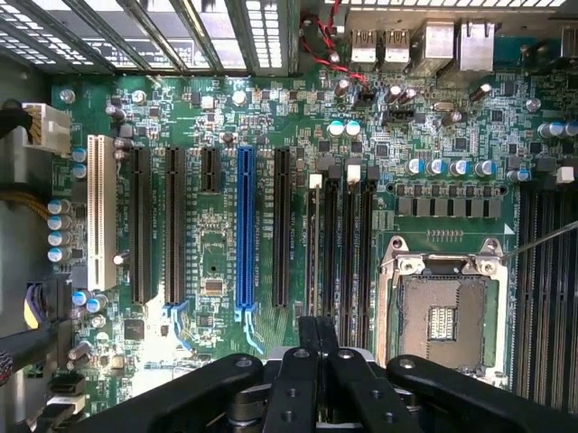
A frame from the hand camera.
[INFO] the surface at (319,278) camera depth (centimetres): 20.8
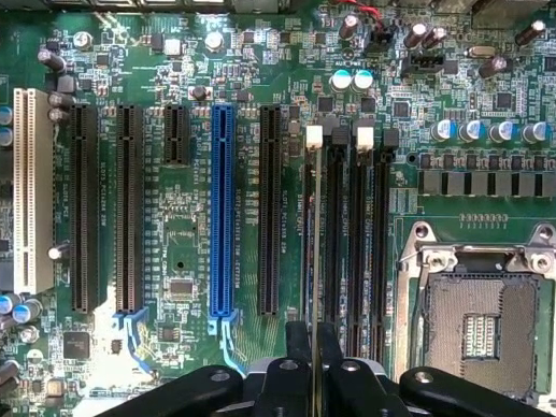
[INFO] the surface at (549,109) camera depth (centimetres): 18.7
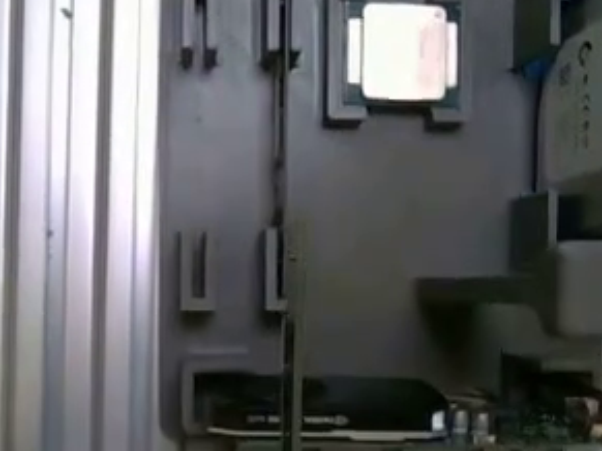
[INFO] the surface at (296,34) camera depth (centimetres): 35.5
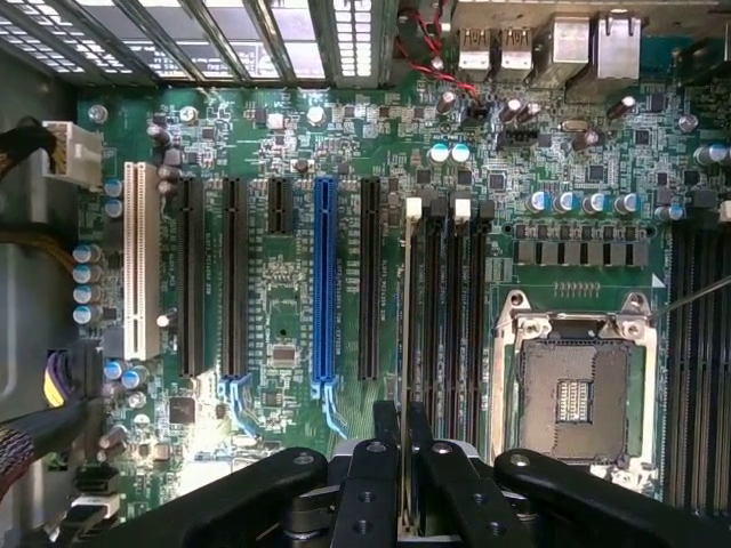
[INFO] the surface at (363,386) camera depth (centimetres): 20.9
